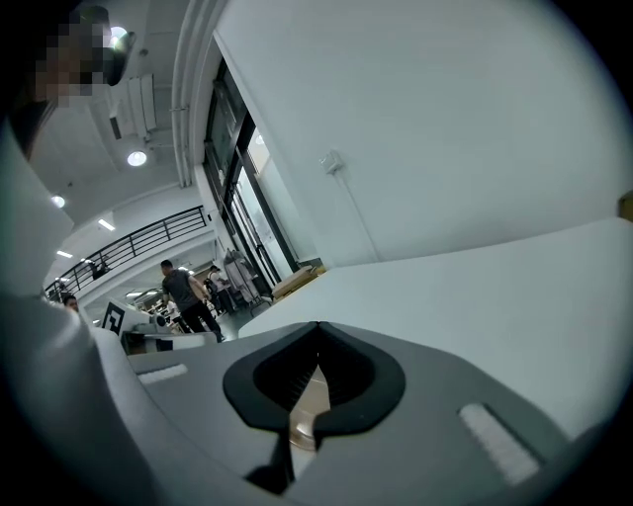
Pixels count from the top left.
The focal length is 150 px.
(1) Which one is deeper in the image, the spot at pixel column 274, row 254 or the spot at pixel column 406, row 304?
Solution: The spot at pixel column 274, row 254
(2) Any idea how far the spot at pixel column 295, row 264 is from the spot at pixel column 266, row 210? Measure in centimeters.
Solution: Roughly 82 centimeters
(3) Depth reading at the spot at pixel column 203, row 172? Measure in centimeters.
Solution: Roughly 379 centimeters
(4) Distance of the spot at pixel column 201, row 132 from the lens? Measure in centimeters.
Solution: Roughly 273 centimeters
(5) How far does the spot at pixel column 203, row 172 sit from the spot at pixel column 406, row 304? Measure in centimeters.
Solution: Roughly 585 centimeters
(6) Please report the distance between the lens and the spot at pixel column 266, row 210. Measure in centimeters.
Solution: Roughly 188 centimeters
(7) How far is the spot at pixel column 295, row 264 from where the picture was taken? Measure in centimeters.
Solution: Roughly 195 centimeters
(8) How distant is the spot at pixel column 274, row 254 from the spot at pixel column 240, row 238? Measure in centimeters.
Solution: Roughly 143 centimeters
